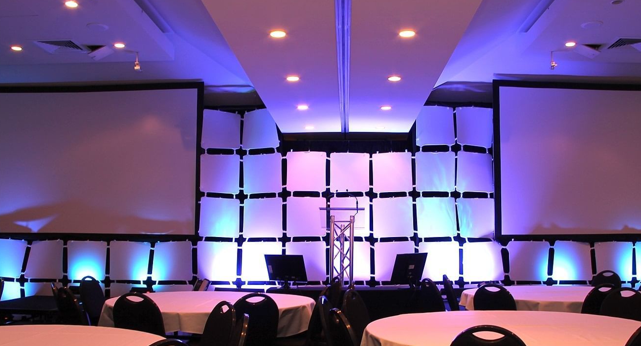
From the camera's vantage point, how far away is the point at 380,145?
8822 mm

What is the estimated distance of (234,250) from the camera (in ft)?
27.6

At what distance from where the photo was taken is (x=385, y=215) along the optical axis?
8.48 meters

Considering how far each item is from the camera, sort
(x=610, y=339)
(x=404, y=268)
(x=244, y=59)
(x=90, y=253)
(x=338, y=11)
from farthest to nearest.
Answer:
1. (x=90, y=253)
2. (x=404, y=268)
3. (x=244, y=59)
4. (x=338, y=11)
5. (x=610, y=339)

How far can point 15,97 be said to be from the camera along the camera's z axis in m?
8.76

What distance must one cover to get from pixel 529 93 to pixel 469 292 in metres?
4.10

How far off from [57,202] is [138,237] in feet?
4.76

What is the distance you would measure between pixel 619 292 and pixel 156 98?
708 cm

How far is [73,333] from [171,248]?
505 centimetres

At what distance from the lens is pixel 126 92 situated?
860cm

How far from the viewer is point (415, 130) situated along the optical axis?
8.63 meters

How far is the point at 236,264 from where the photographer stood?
8346mm

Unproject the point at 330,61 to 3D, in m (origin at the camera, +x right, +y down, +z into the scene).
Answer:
(0.11, -1.12, 5.23)

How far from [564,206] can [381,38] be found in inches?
194

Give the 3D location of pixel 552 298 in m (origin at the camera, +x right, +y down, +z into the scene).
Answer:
(2.27, 1.23, 4.96)

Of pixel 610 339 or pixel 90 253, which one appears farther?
pixel 90 253

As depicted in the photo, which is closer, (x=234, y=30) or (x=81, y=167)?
(x=234, y=30)

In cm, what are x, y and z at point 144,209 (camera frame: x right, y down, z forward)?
(-276, 58, 830)

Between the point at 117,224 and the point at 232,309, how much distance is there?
5742 mm

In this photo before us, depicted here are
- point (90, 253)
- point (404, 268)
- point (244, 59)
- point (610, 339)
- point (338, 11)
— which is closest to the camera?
point (610, 339)

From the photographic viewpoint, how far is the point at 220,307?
3.41 metres

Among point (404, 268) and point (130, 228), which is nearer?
point (404, 268)

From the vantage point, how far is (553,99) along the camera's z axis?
8080 millimetres
